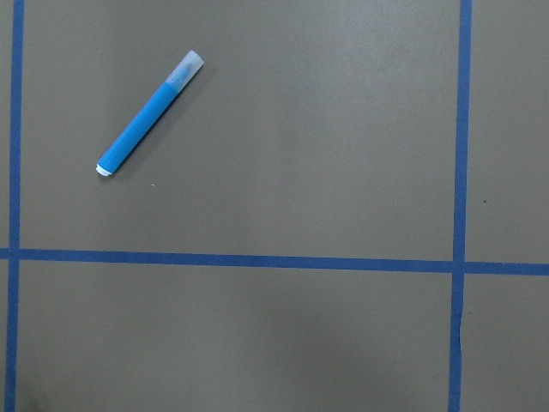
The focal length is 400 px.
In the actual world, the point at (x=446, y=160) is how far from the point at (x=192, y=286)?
Approx. 25 centimetres.
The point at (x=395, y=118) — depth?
Approx. 34 centimetres.
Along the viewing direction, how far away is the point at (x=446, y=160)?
Approx. 34 centimetres.
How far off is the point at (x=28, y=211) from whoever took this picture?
Approx. 36 centimetres.
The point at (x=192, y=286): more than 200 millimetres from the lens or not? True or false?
True.
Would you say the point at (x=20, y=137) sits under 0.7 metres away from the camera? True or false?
True.
